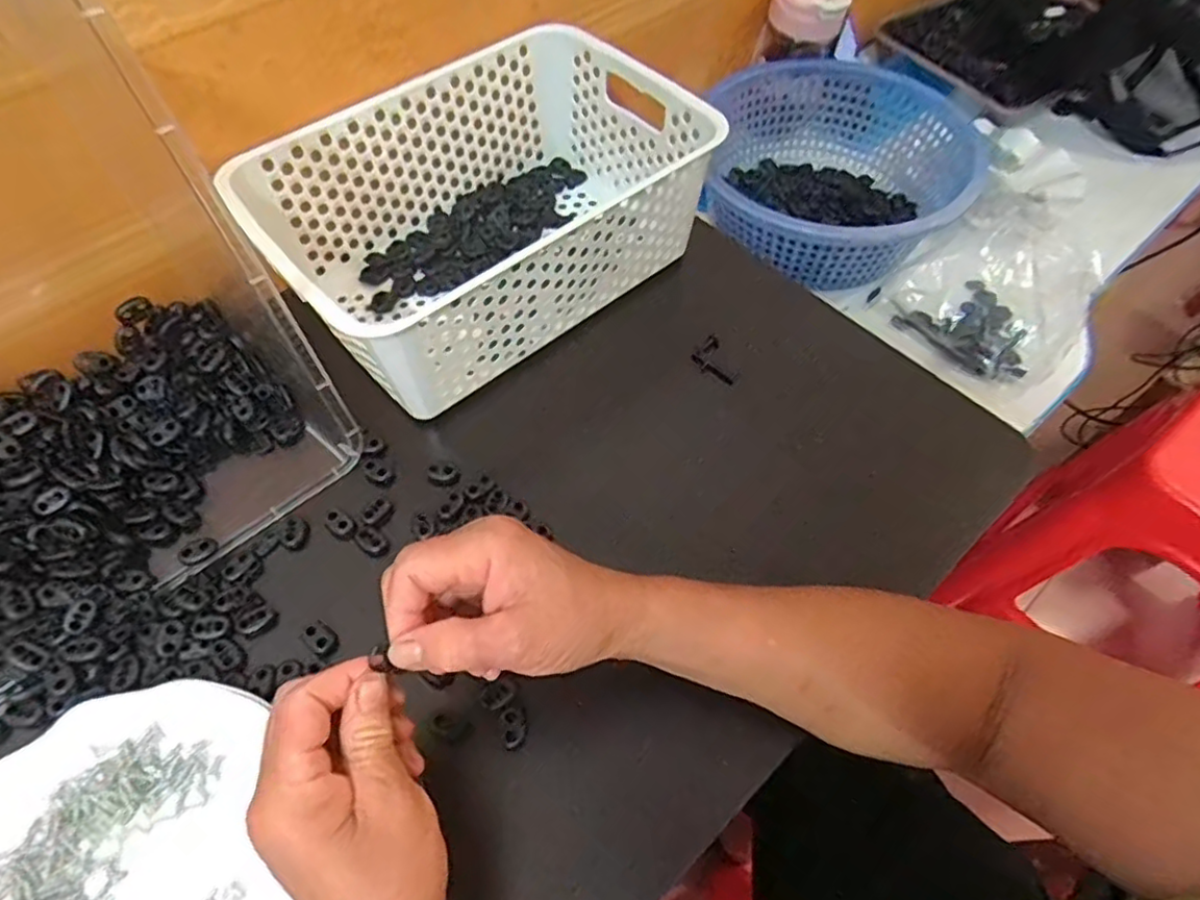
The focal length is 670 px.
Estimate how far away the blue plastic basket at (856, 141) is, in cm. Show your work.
Edges: (707, 176), (987, 176)
Real size ≈ 28.3 cm
Size in pixels = 987 − 707 = 280 px
Distance from the camera = focal length × real size ÷ size in pixels = 670 × 28.3 ÷ 280 = 67.7 cm
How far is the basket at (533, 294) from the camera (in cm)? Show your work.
Edges: (323, 324), (689, 90)
Real size ≈ 32.6 cm
Size in pixels = √((689 − 323)² + (324 − 90)²) = 434 px
Distance from the camera = focal length × real size ÷ size in pixels = 670 × 32.6 ÷ 434 = 50.3 cm
